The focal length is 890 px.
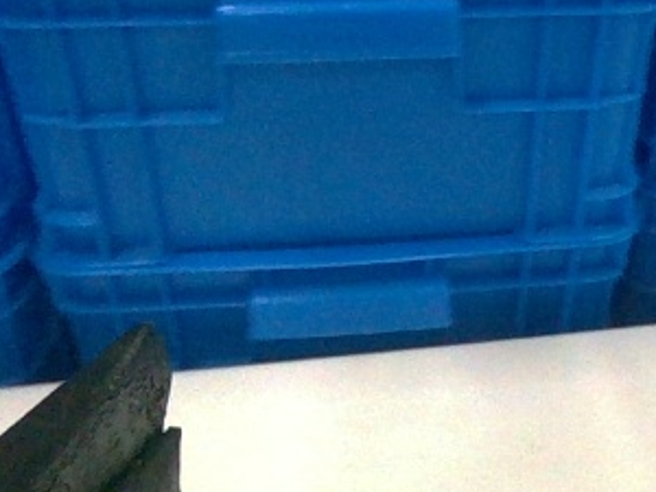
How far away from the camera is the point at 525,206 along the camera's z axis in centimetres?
44.4

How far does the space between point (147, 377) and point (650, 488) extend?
347 millimetres

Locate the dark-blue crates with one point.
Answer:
(335, 95)

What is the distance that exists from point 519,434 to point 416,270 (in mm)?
98

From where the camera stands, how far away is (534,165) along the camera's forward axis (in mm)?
426

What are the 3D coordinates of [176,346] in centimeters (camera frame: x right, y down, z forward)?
(-7.8, 5.2, 49.1)

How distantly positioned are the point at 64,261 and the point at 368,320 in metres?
0.15

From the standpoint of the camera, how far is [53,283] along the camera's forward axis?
18.46 inches

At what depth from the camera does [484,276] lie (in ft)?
1.54

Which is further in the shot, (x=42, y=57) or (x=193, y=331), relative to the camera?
(x=193, y=331)

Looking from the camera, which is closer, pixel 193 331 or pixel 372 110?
pixel 372 110

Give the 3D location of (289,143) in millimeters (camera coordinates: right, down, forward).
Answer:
(-17, -49, 419)

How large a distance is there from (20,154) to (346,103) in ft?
0.56

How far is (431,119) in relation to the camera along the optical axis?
0.41m

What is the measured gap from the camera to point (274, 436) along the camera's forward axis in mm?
432

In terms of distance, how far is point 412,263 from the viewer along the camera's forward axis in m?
0.46

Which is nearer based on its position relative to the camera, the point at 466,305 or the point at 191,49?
the point at 191,49

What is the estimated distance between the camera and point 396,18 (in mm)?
366
